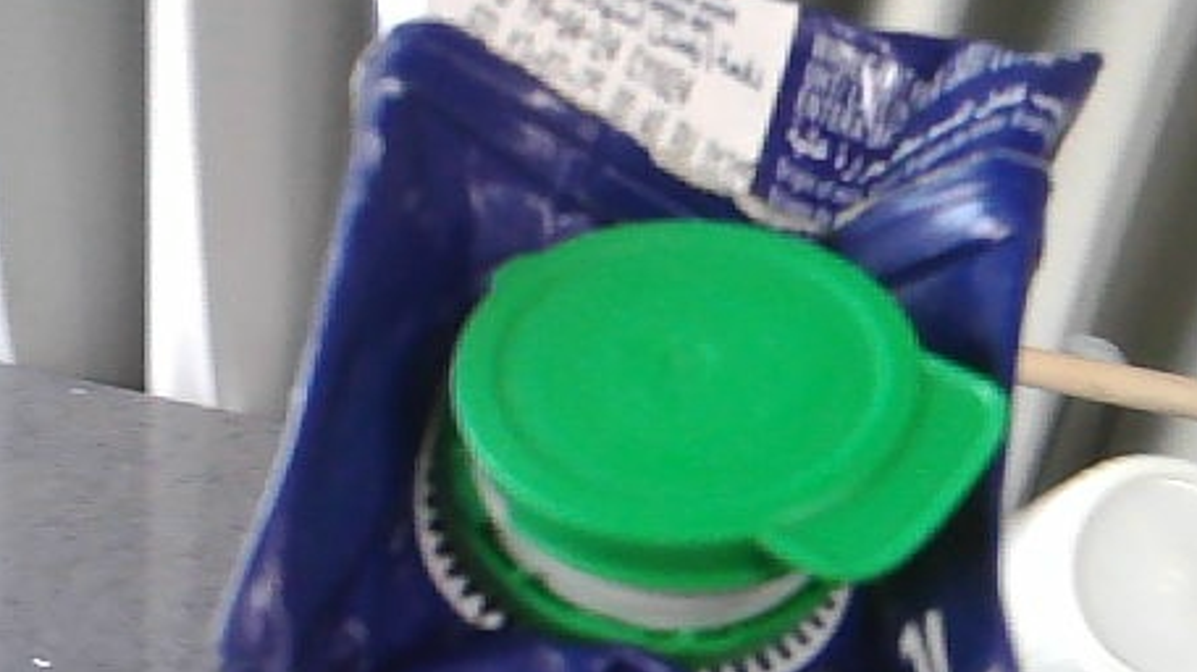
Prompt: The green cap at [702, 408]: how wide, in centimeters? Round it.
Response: 3 cm.

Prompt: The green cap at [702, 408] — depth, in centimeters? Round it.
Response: 7 cm.

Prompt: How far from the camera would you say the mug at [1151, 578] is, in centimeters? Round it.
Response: 36 cm.

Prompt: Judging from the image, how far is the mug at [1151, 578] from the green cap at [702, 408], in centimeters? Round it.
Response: 33 cm.

